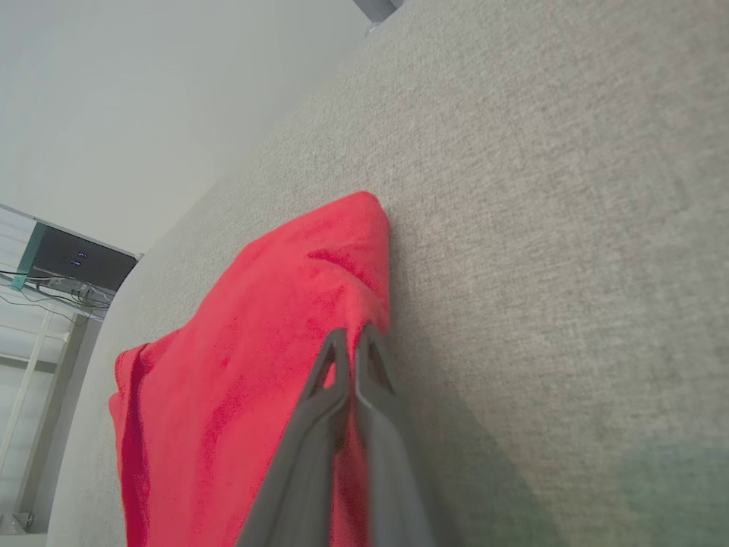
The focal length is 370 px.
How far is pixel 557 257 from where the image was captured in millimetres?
119

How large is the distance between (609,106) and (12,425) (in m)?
3.331

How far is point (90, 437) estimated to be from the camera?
371 mm

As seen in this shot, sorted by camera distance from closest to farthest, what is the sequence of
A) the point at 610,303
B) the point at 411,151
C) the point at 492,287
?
the point at 610,303 → the point at 492,287 → the point at 411,151

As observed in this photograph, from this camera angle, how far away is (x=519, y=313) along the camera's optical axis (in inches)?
4.68

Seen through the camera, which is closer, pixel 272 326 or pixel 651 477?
pixel 651 477

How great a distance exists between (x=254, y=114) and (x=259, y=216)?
0.471 metres

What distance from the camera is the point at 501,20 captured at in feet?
0.620

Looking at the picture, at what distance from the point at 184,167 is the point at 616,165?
2.750ft

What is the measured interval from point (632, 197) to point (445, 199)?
66 mm

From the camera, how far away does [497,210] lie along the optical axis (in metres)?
0.141

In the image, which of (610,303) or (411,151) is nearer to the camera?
(610,303)

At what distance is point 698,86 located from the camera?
0.373 feet

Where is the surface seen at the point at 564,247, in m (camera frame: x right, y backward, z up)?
(0.061, -0.119, 0.008)

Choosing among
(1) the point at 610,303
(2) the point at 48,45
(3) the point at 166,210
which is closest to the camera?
(1) the point at 610,303

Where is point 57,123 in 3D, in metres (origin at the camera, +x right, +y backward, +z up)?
(-0.589, -0.700, 0.289)

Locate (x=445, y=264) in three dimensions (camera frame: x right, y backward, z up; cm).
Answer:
(3.0, -14.6, 0.3)

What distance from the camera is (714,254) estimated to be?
9.3cm

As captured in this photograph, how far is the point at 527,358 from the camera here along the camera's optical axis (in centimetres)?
11.2

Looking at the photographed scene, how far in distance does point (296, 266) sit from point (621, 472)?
13.1 cm

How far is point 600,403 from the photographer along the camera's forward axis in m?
0.095

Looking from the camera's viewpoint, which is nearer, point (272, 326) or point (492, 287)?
point (492, 287)

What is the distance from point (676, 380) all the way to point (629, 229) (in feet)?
0.140
